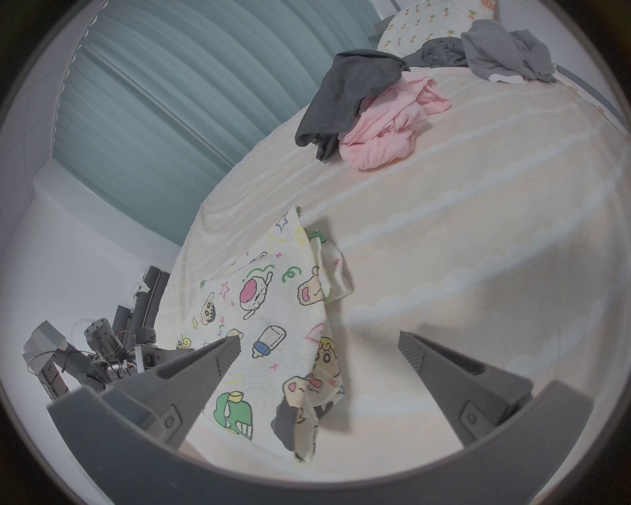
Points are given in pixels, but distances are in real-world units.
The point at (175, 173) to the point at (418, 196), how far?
1999 millimetres.
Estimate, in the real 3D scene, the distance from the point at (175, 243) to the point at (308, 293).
2757 millimetres.
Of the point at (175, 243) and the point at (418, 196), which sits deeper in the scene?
The point at (175, 243).
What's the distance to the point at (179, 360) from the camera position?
47 millimetres.
